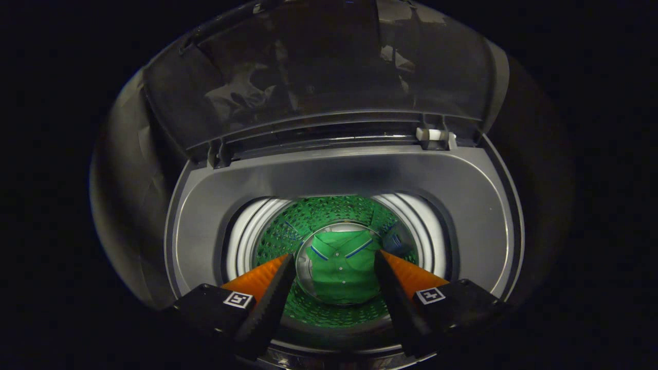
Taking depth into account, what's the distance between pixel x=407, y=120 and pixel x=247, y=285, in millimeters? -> Measured point to point, pixel x=407, y=120 and pixel x=247, y=285 are 191 mm apart.
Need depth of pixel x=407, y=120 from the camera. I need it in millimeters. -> The distance from the camera to pixel x=407, y=120 is 118 mm.
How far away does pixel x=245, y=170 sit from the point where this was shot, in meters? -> The z-distance from the camera to pixel x=245, y=170 is 0.134 m.
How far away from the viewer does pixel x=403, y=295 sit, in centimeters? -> Looking through the camera, pixel x=403, y=295 is about 7.3 cm away.
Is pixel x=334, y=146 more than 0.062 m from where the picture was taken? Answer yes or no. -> Yes.
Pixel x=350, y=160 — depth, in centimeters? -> Pixel x=350, y=160 is at a depth of 12.5 cm.
